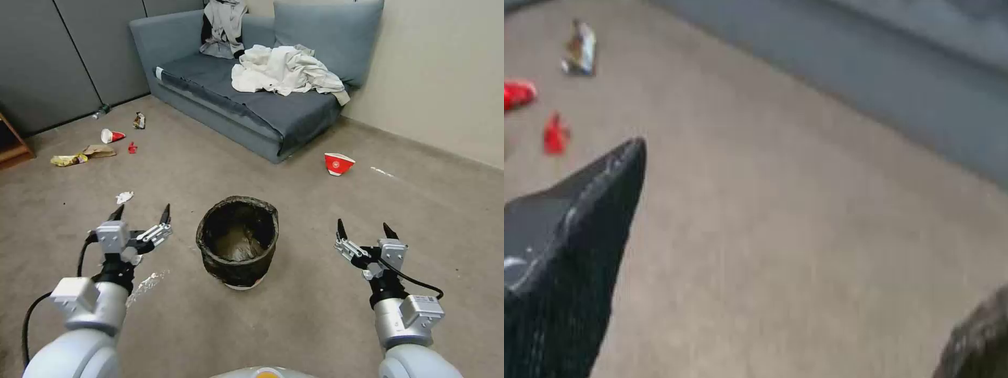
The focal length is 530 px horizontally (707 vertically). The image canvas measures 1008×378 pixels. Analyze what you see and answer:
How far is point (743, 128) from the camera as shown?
3.680 ft

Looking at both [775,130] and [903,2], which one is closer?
[903,2]

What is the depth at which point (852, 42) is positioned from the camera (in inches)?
42.28

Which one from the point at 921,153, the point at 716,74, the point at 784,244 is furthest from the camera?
the point at 716,74

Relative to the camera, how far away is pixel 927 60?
94.7 centimetres

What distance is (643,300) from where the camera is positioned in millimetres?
802

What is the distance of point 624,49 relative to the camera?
4.640 ft

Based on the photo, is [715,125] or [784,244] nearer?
[784,244]

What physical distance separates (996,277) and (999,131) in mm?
208

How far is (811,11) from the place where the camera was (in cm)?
113.5

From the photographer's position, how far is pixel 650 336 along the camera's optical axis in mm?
755

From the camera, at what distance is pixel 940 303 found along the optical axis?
76.1 cm

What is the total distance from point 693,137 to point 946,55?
511mm

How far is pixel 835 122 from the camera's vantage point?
111.2cm

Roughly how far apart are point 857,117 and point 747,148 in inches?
9.55

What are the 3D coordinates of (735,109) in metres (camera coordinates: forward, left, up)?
(1.172, 0.040, 0.130)

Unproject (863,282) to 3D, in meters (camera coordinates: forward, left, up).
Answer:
(0.802, -0.164, -0.106)

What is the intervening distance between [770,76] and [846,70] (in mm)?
217

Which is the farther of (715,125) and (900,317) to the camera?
(715,125)

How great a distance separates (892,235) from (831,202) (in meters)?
0.121

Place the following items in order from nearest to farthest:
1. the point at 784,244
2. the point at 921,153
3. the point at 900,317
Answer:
the point at 900,317 < the point at 784,244 < the point at 921,153

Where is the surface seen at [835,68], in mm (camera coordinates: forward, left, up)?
(1140, -175, 194)

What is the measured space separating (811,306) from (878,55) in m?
0.447
